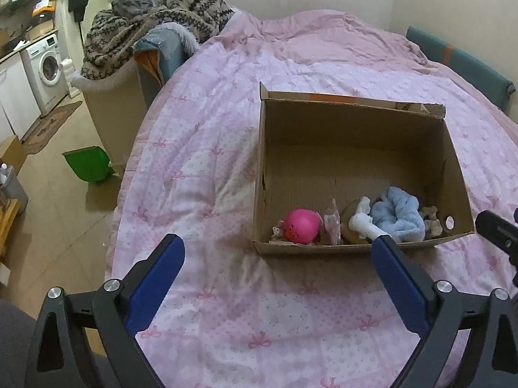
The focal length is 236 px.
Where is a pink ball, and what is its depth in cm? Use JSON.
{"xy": [302, 220], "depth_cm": 27.7}
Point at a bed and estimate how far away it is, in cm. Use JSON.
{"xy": [319, 61], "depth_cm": 94.1}
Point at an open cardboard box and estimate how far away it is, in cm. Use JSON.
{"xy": [358, 137], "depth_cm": 35.7}
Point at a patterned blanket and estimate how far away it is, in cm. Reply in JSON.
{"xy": [158, 19], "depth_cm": 51.5}
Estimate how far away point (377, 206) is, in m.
0.313
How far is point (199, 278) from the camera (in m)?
0.255
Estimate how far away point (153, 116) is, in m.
0.416
